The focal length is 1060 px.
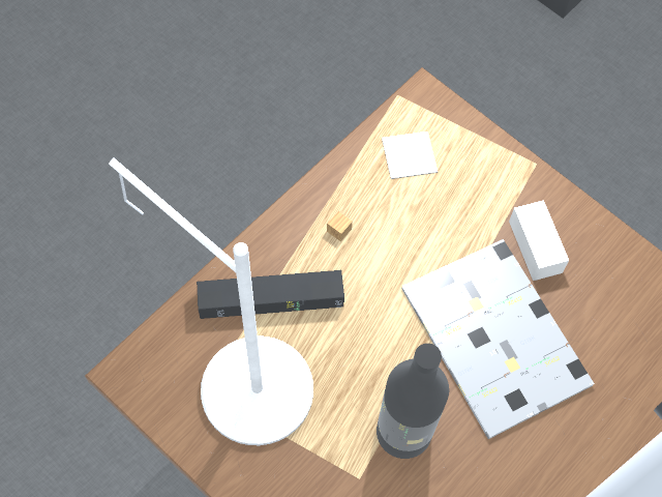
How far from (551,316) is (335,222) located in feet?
1.11

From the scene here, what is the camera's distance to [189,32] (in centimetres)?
268.4

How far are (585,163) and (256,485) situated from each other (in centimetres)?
144.5

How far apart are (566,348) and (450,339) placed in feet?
0.54

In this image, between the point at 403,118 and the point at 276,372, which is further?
the point at 403,118

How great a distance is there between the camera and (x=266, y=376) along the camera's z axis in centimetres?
145.6

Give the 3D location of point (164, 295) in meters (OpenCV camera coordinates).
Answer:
(-0.369, 0.105, 2.376)

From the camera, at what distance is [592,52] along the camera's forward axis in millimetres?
2692

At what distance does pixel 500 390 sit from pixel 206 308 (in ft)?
1.38

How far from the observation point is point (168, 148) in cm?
253.8

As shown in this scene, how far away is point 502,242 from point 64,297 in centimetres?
117.3

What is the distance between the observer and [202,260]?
2.42 m

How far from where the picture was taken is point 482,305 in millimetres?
1514

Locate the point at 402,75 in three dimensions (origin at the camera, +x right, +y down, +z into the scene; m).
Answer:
(0.179, -0.432, 2.646)

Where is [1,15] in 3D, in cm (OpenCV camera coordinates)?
(-82.6, -58.5, 269.2)

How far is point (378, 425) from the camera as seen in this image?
55.50 inches

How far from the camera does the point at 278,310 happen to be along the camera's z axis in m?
1.50

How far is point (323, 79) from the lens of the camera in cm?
263.5

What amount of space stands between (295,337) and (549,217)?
40.7cm
